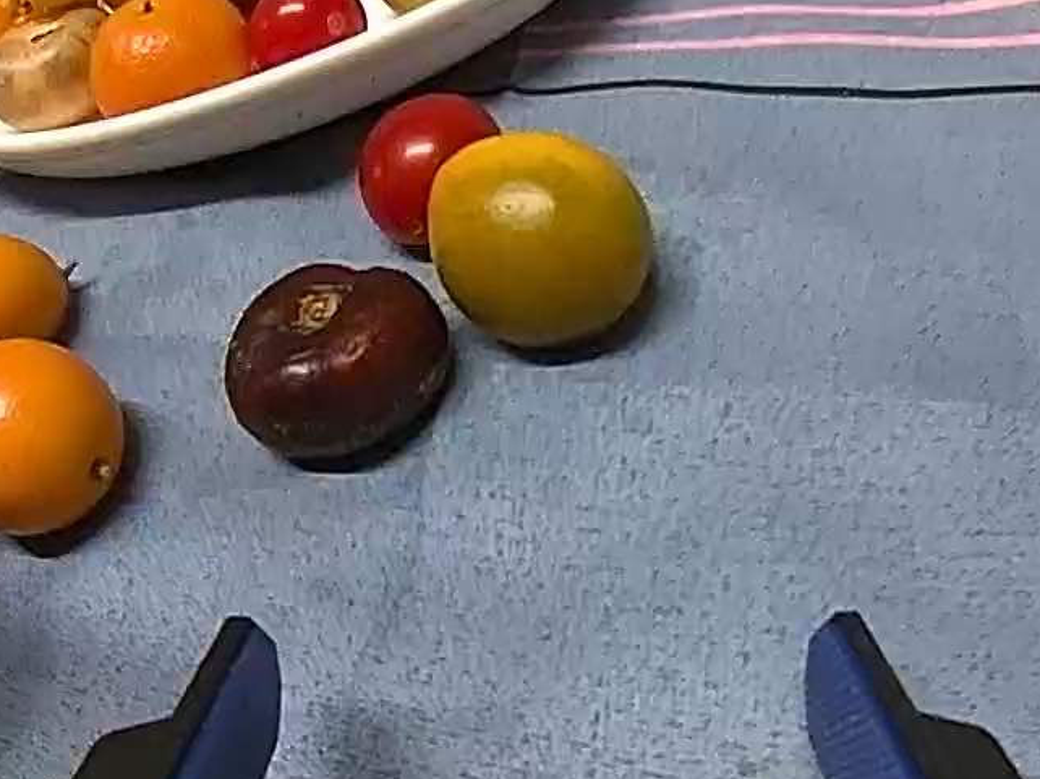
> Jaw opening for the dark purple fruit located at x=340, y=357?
The dark purple fruit located at x=340, y=357: about 4.1 cm.
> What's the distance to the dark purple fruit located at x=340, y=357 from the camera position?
It's roughly 16.4 cm from the lens.
